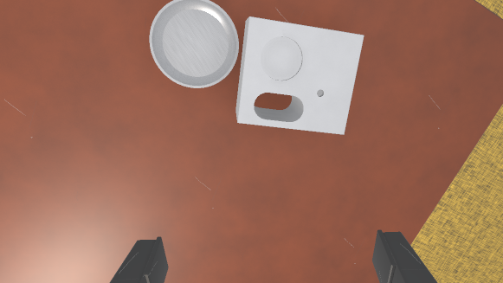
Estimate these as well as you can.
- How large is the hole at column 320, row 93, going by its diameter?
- 0.7 cm.
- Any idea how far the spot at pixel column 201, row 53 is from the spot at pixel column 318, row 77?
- 13.4 cm.
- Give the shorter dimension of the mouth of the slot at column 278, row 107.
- 2.7 cm.
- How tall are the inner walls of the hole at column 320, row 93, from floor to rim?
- 0.5 cm.
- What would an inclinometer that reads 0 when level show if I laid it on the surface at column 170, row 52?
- 0 deg.
